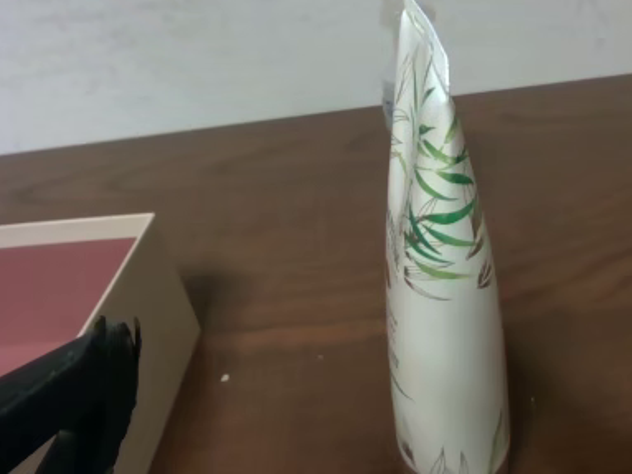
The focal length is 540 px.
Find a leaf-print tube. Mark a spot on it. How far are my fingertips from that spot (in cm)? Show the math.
Where the fingertips would meet: at (396, 371), depth ≈ 9.5 cm
Leaf-print tube: at (444, 332), depth ≈ 17.8 cm
Ahead = object depth - fingertip depth = 17.8 - 9.5 = 8.3 cm
Right of the fingertips ≈ 1.6 cm
Down from the fingertips ≈ 1.8 cm
Total distance = √(ahead² + right² + down²) = √(8.3² + 1.6² + 1.8²) = 8.6 cm
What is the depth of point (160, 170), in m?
0.528
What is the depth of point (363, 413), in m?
0.276
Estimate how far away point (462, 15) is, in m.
0.560
